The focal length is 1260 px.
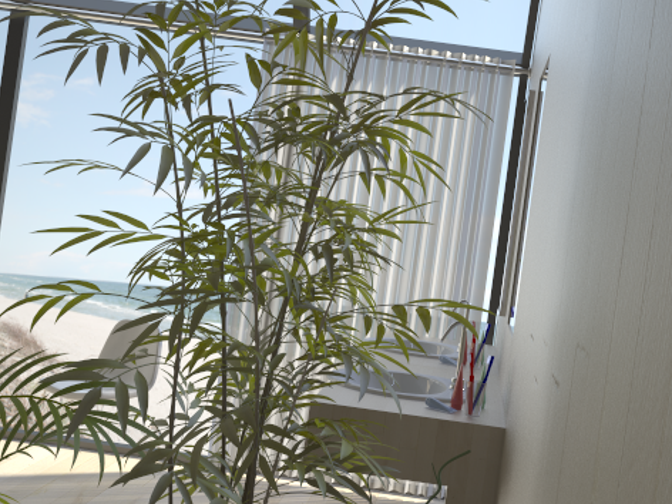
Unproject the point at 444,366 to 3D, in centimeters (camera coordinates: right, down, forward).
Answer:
(40, 42, 467)

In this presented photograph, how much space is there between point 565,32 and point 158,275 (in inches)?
47.9

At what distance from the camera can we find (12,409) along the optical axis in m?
16.3

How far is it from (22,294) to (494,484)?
44.3 ft

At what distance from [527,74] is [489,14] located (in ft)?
34.4

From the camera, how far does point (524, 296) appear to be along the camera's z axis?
3.26 meters

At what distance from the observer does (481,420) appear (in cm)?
346

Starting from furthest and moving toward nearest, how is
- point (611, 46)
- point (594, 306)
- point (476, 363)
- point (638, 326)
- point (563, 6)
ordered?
point (476, 363) > point (563, 6) > point (611, 46) > point (594, 306) > point (638, 326)

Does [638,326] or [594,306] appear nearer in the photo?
[638,326]

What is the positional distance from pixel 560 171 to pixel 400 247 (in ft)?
11.5

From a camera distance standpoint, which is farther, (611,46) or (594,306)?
(611,46)

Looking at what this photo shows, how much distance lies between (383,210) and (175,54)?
12.2 feet

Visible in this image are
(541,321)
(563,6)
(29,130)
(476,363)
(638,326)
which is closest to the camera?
(638,326)

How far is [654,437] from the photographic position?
0.86 metres

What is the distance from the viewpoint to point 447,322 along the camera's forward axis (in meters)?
5.86

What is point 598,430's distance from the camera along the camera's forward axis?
3.93 ft

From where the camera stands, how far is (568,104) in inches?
94.6

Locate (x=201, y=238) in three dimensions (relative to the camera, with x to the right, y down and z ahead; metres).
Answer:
(-0.24, -0.03, 2.33)

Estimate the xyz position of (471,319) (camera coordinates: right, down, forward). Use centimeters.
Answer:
(64, 32, 589)

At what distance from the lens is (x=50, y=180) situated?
16.2 m

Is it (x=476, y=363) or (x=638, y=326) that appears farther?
(x=476, y=363)

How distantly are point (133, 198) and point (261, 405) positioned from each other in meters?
14.3

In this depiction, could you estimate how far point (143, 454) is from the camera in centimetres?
235
